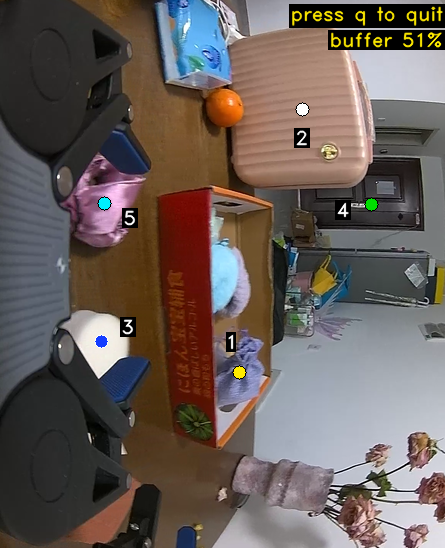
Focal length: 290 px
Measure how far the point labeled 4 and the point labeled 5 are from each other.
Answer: approx 470.2cm
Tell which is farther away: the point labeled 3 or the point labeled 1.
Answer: My answer is the point labeled 1.
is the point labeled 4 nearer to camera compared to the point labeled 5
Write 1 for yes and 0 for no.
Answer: 0
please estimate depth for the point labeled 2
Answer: It's roughly 39.2cm from the lens.
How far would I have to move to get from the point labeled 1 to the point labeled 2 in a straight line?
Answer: Looks like 39.9cm.
